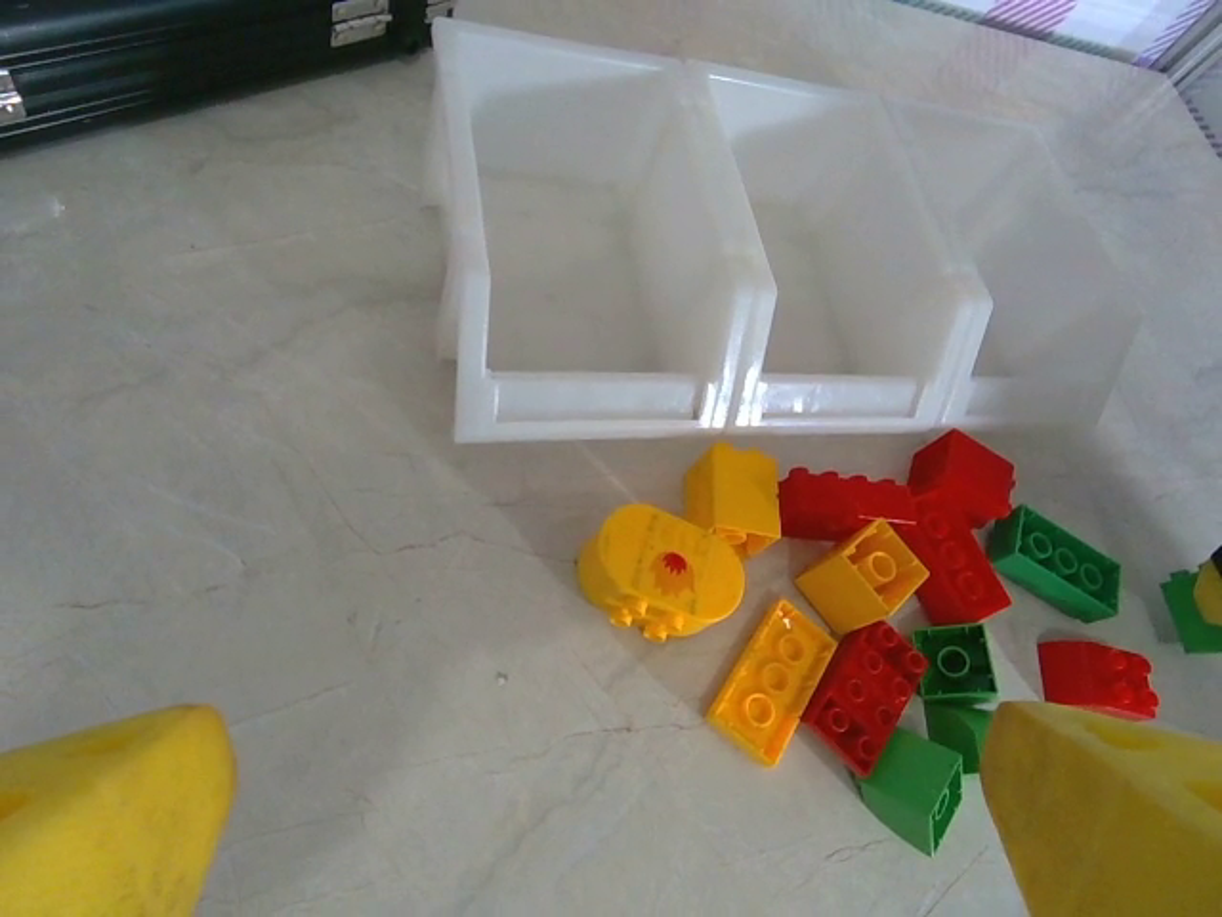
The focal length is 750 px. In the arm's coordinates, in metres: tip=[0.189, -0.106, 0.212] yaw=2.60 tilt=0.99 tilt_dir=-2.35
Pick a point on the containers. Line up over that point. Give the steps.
Containers: at (592, 398)
Going straight down, the gripper lands at: (413, 822)
Gap right in the image ≈ 0.051 m
Gap up in the image ≈ 0.158 m
Image right, in the arm's axes = (cos(yaw), sin(yaw)) = (cos(2.60), sin(2.60)) = (-0.857, 0.516)
Image up, in the arm's axes = (-sin(yaw), cos(yaw)) = (-0.516, -0.857)
Move = gap right * image right + gap up * image up = 0.051 * (-0.857, 0.516) + 0.158 * (-0.516, -0.857) = (-0.125, -0.109) m
Target = tip + move = (0.189, -0.106) + (-0.125, -0.109) = (0.064, -0.215) m
Distance to move = sqrt((-0.125)^2 + (-0.109)^2) = 0.166 m
Lined up to begin with (within 0.02 m)? 0.166 >= 0.02, so no
